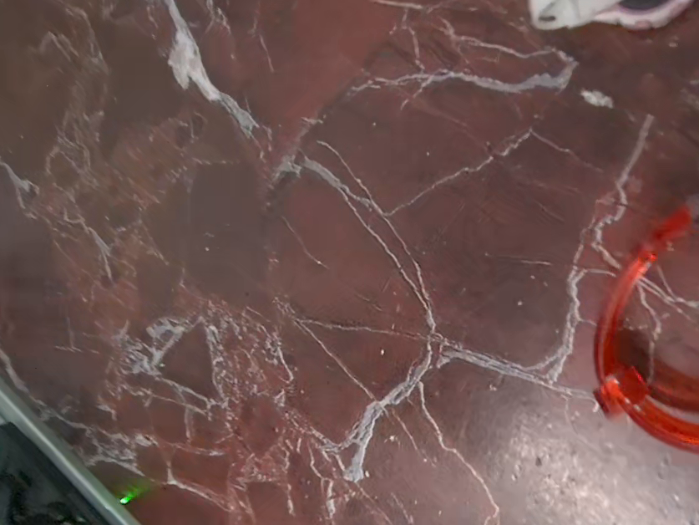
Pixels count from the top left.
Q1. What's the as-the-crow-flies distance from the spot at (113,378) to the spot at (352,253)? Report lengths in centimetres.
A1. about 19.1 cm

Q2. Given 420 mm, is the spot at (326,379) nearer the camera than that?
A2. yes

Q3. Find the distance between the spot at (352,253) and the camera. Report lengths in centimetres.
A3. about 25.1 cm

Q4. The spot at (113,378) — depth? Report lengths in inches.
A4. about 14.1 in

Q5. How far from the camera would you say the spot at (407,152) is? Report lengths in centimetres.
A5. about 23.2 cm

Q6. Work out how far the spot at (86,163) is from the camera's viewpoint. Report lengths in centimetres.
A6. about 35.5 cm

